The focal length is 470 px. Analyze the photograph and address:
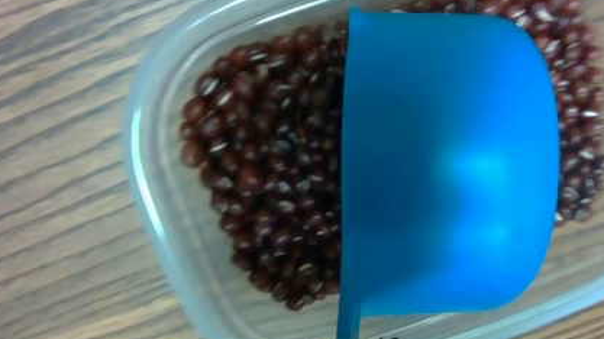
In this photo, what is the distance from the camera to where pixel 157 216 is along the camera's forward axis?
19.9 centimetres

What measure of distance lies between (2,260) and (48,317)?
0.098 ft

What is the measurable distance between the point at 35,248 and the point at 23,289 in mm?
19

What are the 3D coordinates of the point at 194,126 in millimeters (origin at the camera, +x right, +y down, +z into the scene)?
(-31, -12, 145)

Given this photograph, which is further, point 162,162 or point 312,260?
point 162,162

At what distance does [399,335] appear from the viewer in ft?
0.693

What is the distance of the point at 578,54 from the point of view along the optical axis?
0.489 ft

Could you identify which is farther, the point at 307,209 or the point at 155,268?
the point at 155,268

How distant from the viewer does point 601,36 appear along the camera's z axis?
0.619 ft

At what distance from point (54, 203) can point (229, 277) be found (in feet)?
0.245

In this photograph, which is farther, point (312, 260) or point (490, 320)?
point (490, 320)

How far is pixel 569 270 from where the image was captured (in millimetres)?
207

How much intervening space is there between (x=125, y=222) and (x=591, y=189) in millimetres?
180

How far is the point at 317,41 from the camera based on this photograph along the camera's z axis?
147 millimetres

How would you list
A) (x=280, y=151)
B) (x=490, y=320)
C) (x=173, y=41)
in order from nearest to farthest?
(x=280, y=151), (x=173, y=41), (x=490, y=320)

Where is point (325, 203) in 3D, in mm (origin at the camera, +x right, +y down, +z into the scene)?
(8, 11, 155)

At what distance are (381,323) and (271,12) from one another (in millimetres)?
140

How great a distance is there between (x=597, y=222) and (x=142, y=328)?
211 mm

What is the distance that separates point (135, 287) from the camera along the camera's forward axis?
0.670ft

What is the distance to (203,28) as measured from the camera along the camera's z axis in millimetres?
187

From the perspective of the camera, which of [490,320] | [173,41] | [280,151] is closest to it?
[280,151]

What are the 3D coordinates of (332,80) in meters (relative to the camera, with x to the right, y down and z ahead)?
(0.010, -0.027, 0.147)

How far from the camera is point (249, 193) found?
0.146 meters
